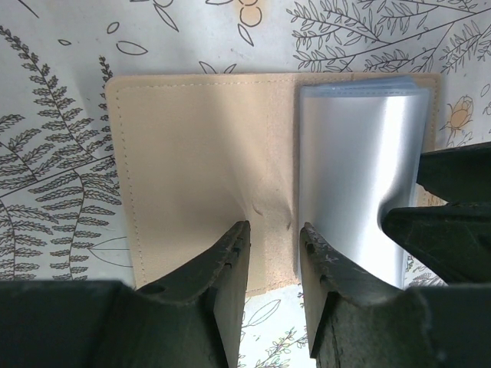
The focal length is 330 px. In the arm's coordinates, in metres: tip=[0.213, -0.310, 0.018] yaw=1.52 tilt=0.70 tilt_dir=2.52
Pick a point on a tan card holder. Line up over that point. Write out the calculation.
Tan card holder: pixel (205, 128)
Spot straight below the gripper: (266, 223)
Error right in the image ≈ -0.026 m
Error up in the image ≈ 0.046 m
Image right, in the arm's axes = (cos(yaw), sin(yaw)) = (cos(1.52), sin(1.52)) = (0.051, 0.999)
Image up, in the arm's axes = (-sin(yaw), cos(yaw)) = (-0.999, 0.051)
Move = error right × image right + error up × image up = -0.026 × (0.051, 0.999) + 0.046 × (-0.999, 0.051) = (-0.047, -0.024) m
Target = tip + move = (0.213, -0.310) + (-0.047, -0.024) = (0.166, -0.334) m
Distance to move = √((-0.047)² + (-0.024)²) = 0.053 m
Lined up already (within 0.02 m)? 0.053 ≥ 0.02, so no
